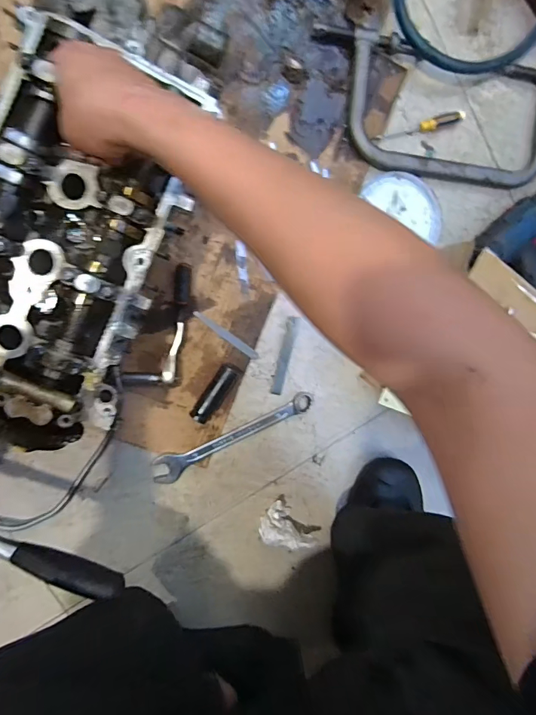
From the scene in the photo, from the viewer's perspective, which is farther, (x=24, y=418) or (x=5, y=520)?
(x=5, y=520)

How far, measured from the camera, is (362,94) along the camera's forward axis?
51.9 cm

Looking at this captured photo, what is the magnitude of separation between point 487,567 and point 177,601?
0.501 meters

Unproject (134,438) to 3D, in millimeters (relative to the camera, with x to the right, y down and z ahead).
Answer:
(-171, 103, 545)

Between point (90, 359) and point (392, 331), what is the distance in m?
0.302

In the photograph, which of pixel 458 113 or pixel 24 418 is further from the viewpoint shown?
pixel 458 113

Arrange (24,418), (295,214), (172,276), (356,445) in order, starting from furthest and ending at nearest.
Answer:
(356,445)
(172,276)
(24,418)
(295,214)

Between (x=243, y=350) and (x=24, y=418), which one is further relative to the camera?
(x=243, y=350)

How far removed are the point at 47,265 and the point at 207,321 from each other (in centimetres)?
19.6

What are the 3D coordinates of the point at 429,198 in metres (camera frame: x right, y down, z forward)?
(0.216, -0.213, 0.551)

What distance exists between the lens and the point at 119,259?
1.291 ft

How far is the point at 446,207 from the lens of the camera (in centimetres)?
57.2

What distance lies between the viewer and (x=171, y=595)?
0.568 metres

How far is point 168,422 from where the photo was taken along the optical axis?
0.547 meters

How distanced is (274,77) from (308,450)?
486mm

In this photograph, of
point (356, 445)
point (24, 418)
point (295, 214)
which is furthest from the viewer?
point (356, 445)

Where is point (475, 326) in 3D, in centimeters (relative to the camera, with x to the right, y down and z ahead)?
(9.9, -1.5, 19.9)

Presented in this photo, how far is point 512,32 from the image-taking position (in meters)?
0.555

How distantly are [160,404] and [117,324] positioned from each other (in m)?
0.162

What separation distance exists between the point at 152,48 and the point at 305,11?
0.225m

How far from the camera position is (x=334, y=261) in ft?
0.707

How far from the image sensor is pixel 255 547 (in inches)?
23.11

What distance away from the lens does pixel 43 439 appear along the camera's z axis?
39.6cm
